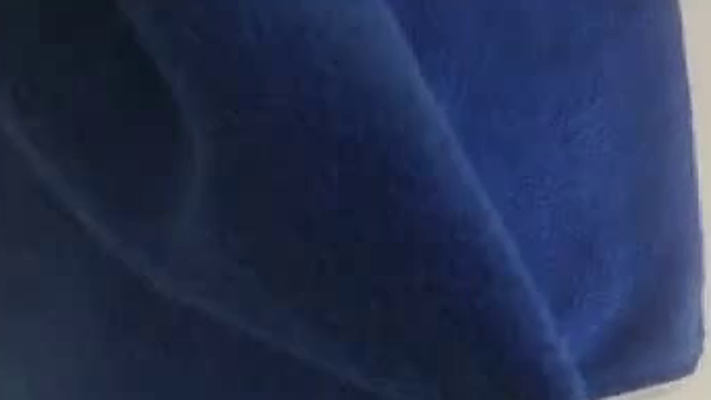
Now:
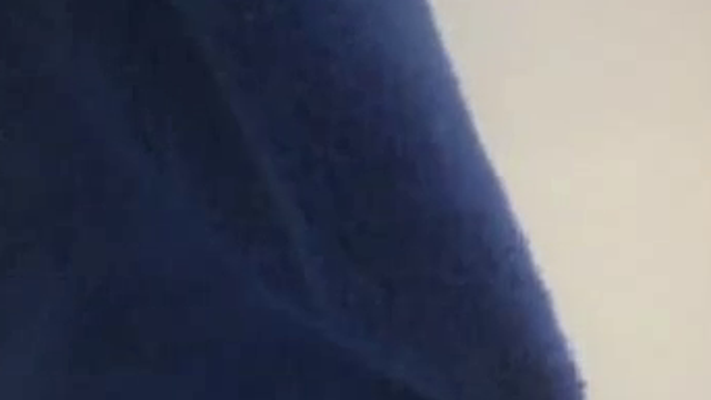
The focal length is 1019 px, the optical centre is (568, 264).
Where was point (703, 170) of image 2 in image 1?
out of view
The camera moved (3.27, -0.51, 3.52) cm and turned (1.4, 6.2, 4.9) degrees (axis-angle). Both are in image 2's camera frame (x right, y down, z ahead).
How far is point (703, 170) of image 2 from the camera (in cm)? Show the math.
Same point in image 1: out of view, so can't triangulate
Depth ≈ 38.4 cm
